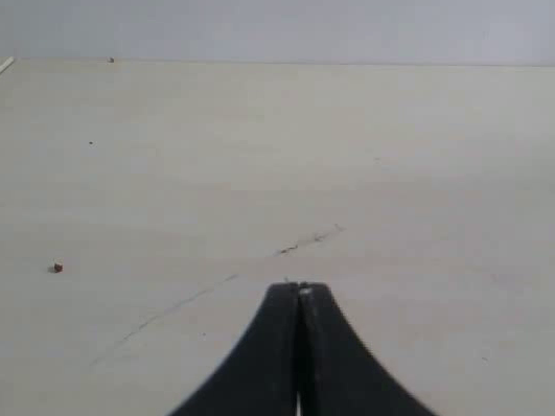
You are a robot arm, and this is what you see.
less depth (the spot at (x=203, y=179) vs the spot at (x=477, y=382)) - the spot at (x=477, y=382)
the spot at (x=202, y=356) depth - 31.6 cm
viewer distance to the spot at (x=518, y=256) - 38.0 cm
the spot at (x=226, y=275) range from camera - 36.9 cm
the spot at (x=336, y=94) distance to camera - 60.1 cm
